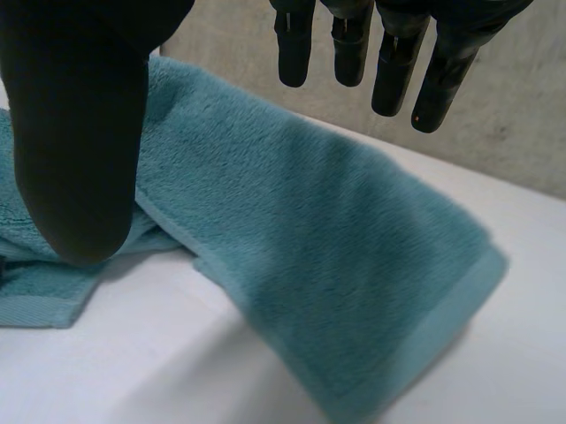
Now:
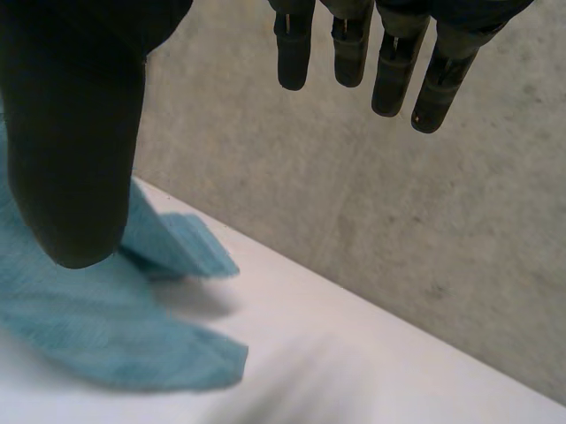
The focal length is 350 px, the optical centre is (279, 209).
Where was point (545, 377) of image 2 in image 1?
out of view
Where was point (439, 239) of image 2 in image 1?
[502, 78]
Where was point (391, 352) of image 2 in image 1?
[457, 189]
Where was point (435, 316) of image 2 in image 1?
[498, 158]
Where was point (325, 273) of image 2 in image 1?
[381, 136]
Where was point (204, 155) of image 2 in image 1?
[243, 37]
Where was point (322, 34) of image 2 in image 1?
out of view
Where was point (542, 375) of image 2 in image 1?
out of view
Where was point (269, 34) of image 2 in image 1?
out of view
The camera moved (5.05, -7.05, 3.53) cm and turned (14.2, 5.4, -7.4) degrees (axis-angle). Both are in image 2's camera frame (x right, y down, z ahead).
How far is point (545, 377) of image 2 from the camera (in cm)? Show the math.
Match in image 1: out of view, so can't triangulate
Depth: about 50.8 cm
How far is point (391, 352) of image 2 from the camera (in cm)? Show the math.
Match in image 1: (457, 189)
Lens distortion: small
With the camera's turn undone = (457, 189) rotated by (-14.2, -5.4, 7.4) degrees = (416, 296)
Parallax in y = 296 - 352 = -56 px
Pixels from centre = 296 - 209 = 87 px
Depth = (focal length * move down - pixels from centre * move ahead) / parallax = (350 * (-7.05) - 87 * 3.53) / (-56) = (-2467.5 - 307.11) / (-56) = -2774.61 / (-56) = 49.5 cm
